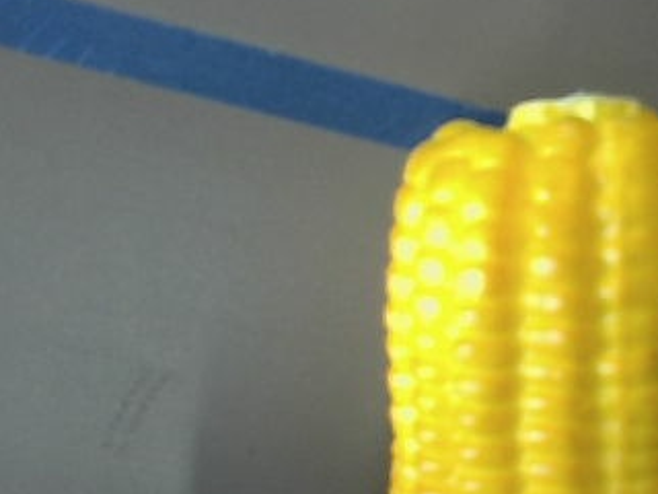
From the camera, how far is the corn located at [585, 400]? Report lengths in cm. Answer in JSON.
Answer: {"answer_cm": 11.2}
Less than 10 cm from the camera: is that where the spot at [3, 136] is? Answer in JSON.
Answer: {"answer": false}
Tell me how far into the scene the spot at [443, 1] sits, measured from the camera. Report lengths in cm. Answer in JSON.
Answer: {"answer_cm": 14.9}
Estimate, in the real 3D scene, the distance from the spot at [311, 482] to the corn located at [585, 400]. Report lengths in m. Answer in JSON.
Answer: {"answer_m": 0.058}
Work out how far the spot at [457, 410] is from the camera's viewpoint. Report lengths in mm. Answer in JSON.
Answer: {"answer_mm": 117}
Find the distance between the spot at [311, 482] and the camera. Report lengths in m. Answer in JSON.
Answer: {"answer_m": 0.155}
